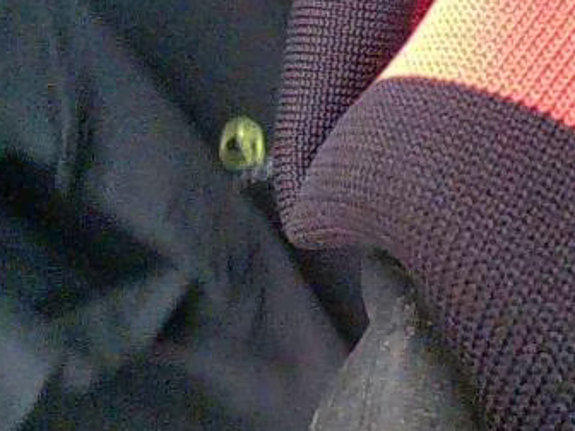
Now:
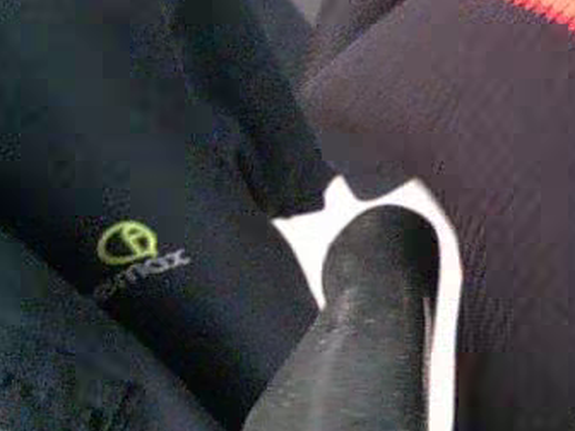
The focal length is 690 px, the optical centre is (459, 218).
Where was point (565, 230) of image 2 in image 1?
moved
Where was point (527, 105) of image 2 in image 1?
moved
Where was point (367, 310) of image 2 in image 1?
on the gripper
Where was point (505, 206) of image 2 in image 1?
moved
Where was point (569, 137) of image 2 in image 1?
moved
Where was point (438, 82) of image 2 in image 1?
moved
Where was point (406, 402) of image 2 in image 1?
on the gripper
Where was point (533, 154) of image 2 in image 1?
moved
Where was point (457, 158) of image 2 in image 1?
moved
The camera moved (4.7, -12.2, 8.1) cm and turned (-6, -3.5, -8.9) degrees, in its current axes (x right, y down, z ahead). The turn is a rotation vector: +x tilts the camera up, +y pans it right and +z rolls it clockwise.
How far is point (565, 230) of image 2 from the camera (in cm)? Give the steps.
In image 1: it moved, so can't triangulate
Depth ~ 5.6 cm
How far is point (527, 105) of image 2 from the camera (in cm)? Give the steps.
In image 1: it moved, so can't triangulate
Depth ~ 5.8 cm
